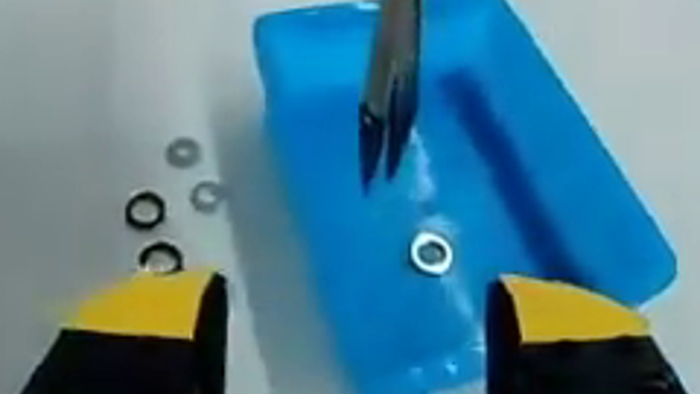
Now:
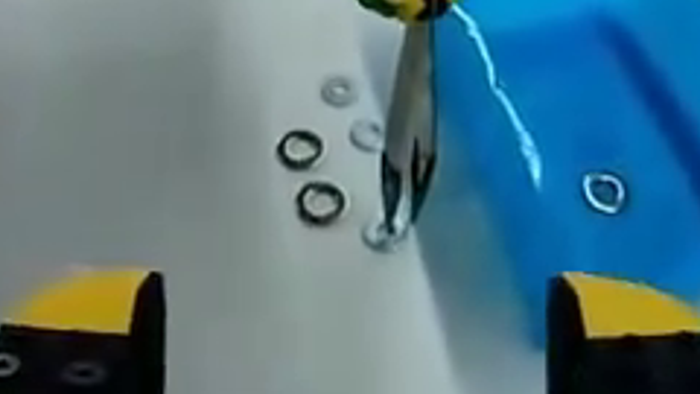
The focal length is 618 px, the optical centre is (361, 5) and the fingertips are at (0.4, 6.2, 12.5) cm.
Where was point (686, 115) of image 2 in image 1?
[525, 174]
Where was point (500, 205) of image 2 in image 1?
[321, 270]
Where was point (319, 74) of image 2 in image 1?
[166, 136]
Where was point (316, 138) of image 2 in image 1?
[160, 200]
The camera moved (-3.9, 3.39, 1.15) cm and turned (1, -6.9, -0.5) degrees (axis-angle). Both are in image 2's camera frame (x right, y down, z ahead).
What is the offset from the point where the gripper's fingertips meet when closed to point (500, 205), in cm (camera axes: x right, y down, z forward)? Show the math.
Same point in image 1: (321, 270)
Lens distortion: too large to triangulate
Depth ≈ 20.7 cm
Right of the camera ≈ 4.9 cm
Down from the camera ≈ 7.1 cm
Offset = (right, down, depth) − fingertips = (4.9, 7.1, 20.7) − (0.4, 6.2, 12.5) = (4.5, 0.9, 8.2) cm
Is that point where the fingertips would close? no
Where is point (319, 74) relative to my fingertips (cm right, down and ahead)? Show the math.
Same point in image 1: (166, 136)
Lens distortion: too large to triangulate
Depth ≈ 27.2 cm
Right of the camera = (x − centre x) × depth / focal length = (319 − 361) × 27.2 / 618 = -1.8 cm
Down from the camera = (y − centre y) × depth / focal length = (74 − 5) × 27.2 / 618 = 3.0 cm
Offset = (right, down, depth) − fingertips = (-1.8, 3.0, 27.2) − (0.4, 6.2, 12.5) = (-2.2, -3.2, 14.7) cm
Is that point where the fingertips would close? no
